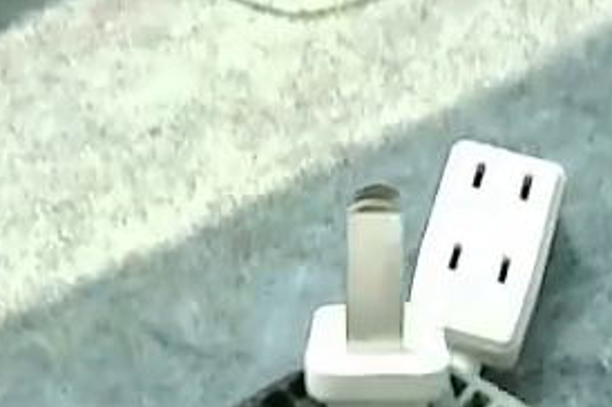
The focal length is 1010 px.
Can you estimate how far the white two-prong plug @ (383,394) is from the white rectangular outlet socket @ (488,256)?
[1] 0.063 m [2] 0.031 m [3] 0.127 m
[3] 0.127 m
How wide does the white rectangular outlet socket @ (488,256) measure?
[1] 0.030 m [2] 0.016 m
[1] 0.030 m
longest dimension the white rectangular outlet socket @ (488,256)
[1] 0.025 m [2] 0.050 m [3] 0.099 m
[2] 0.050 m
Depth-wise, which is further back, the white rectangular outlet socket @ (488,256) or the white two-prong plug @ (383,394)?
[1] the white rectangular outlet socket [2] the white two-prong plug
[1] the white rectangular outlet socket
